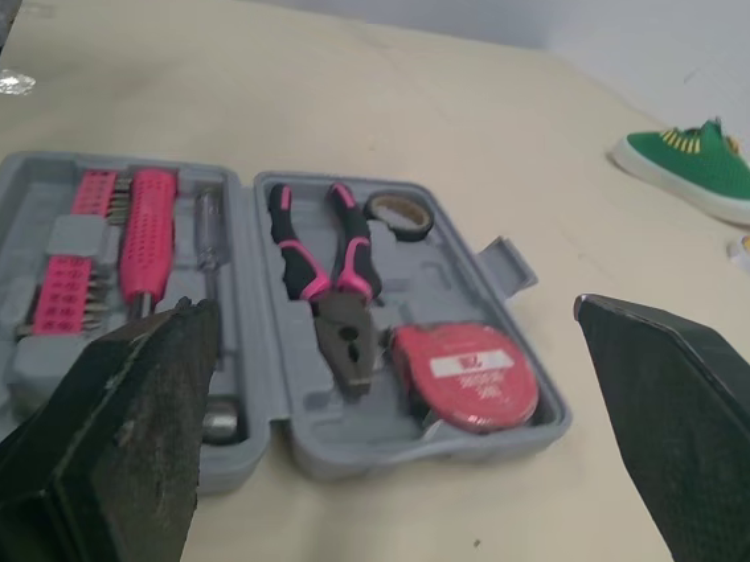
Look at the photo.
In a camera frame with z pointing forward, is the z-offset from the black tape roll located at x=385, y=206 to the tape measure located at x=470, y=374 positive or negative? negative
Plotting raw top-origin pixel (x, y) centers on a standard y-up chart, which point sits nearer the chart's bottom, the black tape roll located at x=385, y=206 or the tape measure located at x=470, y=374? the black tape roll
